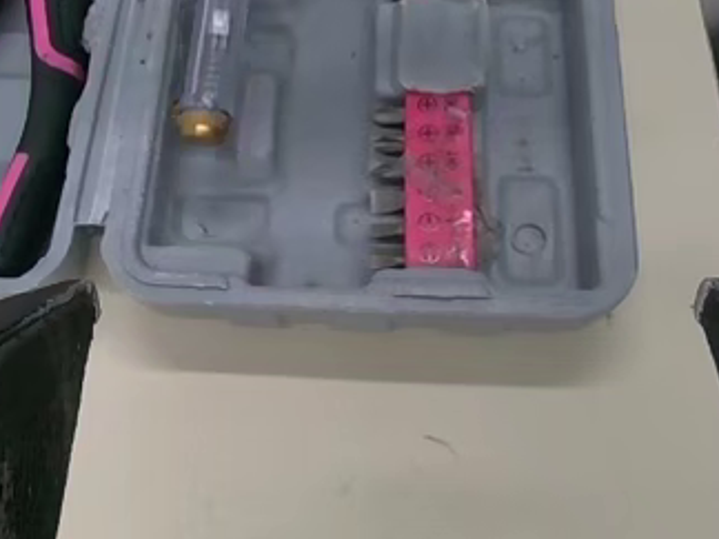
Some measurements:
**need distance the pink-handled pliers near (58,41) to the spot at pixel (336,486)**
Approximately 13.1cm.

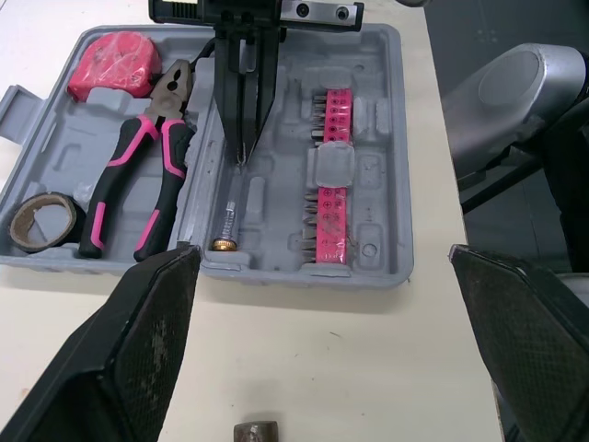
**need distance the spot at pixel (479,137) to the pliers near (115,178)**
Approximately 33.3cm.

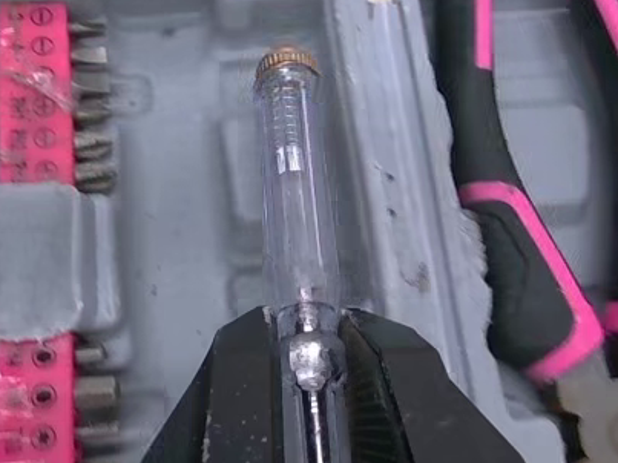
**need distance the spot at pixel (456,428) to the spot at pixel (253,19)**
Approximately 11.3cm.

